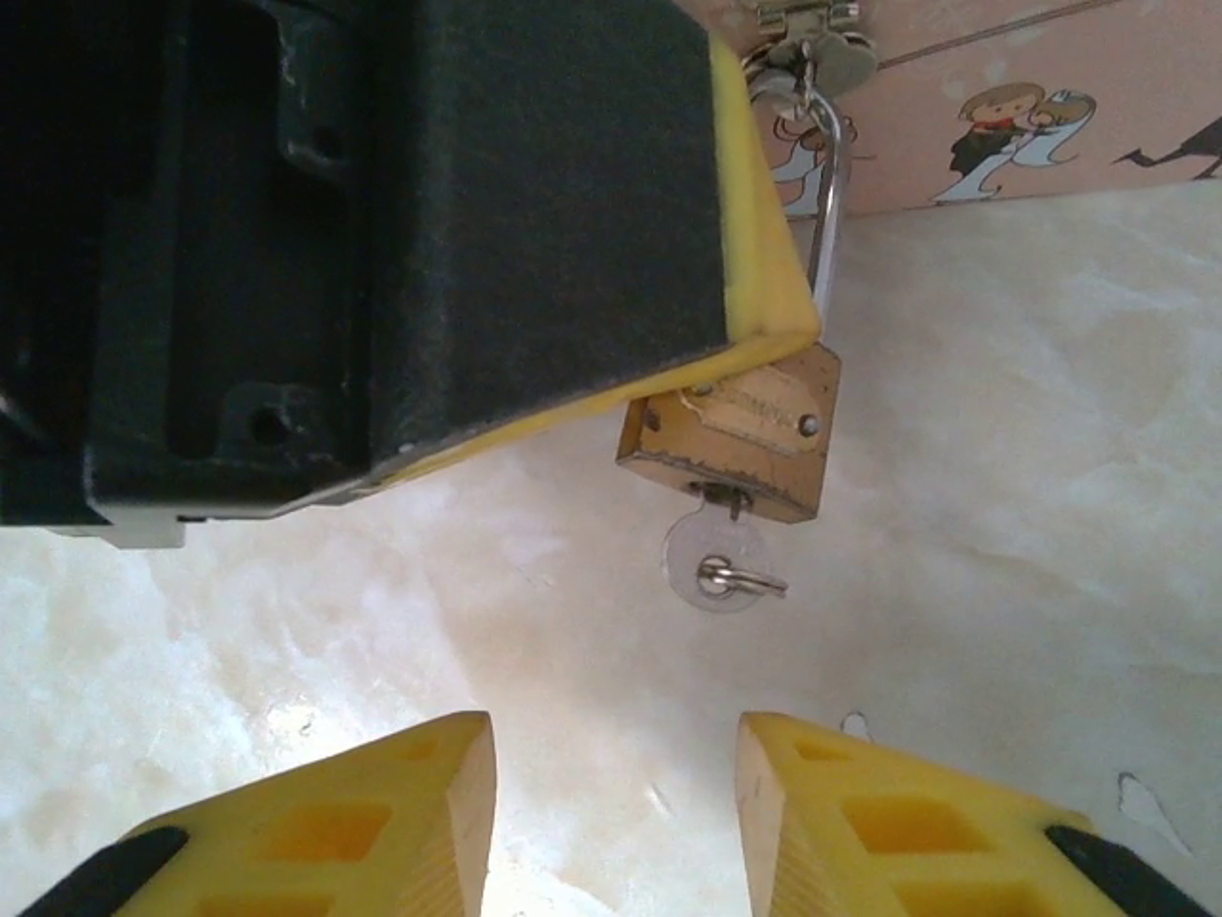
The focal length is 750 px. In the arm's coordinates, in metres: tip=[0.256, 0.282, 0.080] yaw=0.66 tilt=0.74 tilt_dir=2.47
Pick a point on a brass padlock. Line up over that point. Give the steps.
Brass padlock: pixel (736, 449)
Where the gripper would land: (682, 716)
Offset right in the picture ≈ 0.016 m
Offset up in the picture ≈ 0.037 m
Picture right, in the arm's axes = (cos(yaw), sin(yaw)) = (cos(0.66), sin(0.66)) = (0.790, 0.613)
Picture up, in the arm's axes = (-sin(yaw), cos(yaw)) = (-0.613, 0.790)
Move = offset right × picture right + offset up × picture up = 0.016 × (0.790, 0.613) + 0.037 × (-0.613, 0.790) = (-0.010, 0.039) m
New position = tip + move = (0.256, 0.282) + (-0.010, 0.039) = (0.246, 0.321) m
Distance to move = √((-0.010)² + 0.039²) = 0.040 m
Lined up before moving (within 0.02 m)? 0.040 ≥ 0.02, so no
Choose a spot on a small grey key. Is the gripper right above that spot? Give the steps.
Small grey key: pixel (724, 566)
Where the gripper would land: (682, 716)
Offset right in the picture ≈ 0.013 m
Offset up in the picture ≈ 0.024 m
Picture right, in the arm's axes = (cos(yaw), sin(yaw)) = (cos(0.66), sin(0.66)) = (0.790, 0.613)
Picture up, in the arm's axes = (-sin(yaw), cos(yaw)) = (-0.613, 0.790)
Move = offset right × picture right + offset up × picture up = 0.013 × (0.790, 0.613) + 0.024 × (-0.613, 0.790) = (-0.004, 0.027) m
New position = tip + move = (0.256, 0.282) + (-0.004, 0.027) = (0.252, 0.309) m
Distance to move = √((-0.004)² + 0.027²) = 0.027 m
Lined up (within 0.02 m)? 0.027 ≥ 0.02, so no
